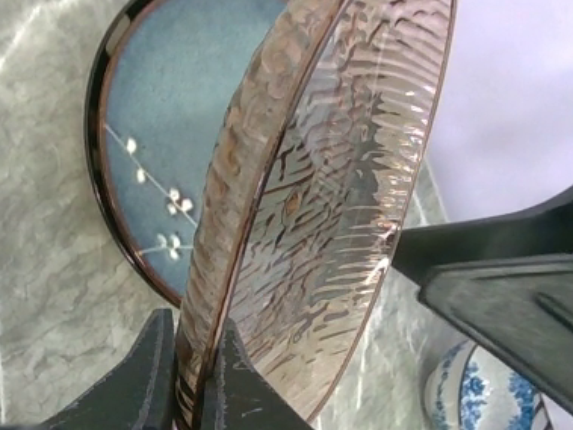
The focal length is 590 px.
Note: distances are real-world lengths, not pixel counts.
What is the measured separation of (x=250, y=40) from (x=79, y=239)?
0.17 metres

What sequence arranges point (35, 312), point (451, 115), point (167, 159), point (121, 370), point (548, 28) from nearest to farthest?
point (121, 370) < point (35, 312) < point (167, 159) < point (548, 28) < point (451, 115)

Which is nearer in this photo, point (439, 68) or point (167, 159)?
point (439, 68)

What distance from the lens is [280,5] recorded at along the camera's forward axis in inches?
15.30

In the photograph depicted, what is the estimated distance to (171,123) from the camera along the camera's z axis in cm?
34.3

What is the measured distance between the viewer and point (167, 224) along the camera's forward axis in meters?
0.33

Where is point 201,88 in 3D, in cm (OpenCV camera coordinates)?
(-5.2, -7.6, 36.1)

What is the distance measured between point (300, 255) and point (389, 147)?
51mm

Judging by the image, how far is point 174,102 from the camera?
0.35 metres

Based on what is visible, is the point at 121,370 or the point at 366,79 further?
the point at 366,79

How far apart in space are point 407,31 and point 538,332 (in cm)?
10.5

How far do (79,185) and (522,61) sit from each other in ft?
1.27

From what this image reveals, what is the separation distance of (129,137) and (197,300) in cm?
21.8

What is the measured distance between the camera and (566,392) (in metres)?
0.20

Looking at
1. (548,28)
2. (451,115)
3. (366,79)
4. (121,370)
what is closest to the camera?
(121,370)

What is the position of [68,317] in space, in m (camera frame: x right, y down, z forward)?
(-0.122, 0.057, 0.319)

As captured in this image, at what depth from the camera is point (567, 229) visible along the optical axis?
28.4 cm

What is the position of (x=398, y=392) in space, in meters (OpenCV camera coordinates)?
(0.094, 0.151, 0.505)

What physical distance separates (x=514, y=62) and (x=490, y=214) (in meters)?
0.15

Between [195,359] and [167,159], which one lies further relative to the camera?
[167,159]

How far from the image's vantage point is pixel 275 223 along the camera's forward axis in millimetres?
178

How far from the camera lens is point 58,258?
0.32 meters

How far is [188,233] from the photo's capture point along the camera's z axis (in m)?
0.34
